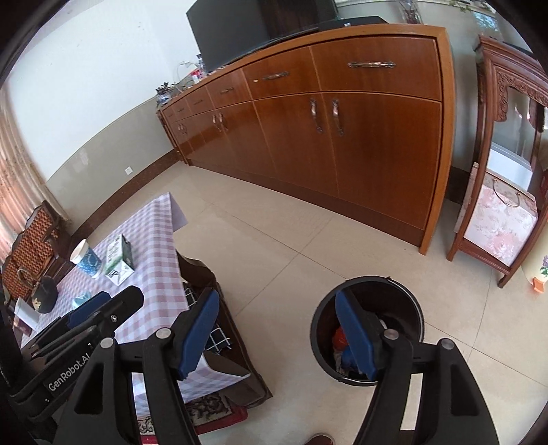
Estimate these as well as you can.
Prompt: So which is further, the point at column 279, row 116 or the point at column 331, row 353?
Response: The point at column 279, row 116

Prompt: Which is farther away in this picture, the point at column 243, row 218 or the point at column 337, row 97?
Response: The point at column 243, row 218

Prompt: Distance, the point at column 430, row 296 to the point at column 279, row 116?
Response: ~34.6 inches

Prompt: Tell me how far into the scene the point at column 336, row 375 sits, measured from the camera.
Response: ~12.1 inches

Prompt: Work out how far the point at column 337, row 97 is from the point at column 243, row 218.
Response: ~30.7 inches

